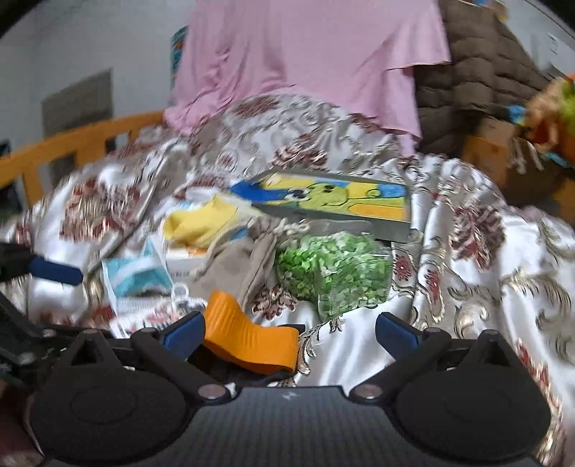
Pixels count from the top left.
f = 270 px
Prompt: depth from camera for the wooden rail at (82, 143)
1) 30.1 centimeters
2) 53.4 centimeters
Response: 2)

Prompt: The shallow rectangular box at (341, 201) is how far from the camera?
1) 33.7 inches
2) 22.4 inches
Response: 2)

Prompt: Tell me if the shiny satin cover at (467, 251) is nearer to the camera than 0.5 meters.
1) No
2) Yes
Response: 2)

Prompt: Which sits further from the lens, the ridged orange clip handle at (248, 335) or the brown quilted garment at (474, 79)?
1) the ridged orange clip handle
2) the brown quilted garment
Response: 2)

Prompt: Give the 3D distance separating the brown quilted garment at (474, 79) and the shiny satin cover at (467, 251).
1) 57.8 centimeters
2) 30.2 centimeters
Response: 1)

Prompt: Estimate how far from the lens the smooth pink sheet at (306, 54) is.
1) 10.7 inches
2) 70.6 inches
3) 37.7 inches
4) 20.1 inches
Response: 3)

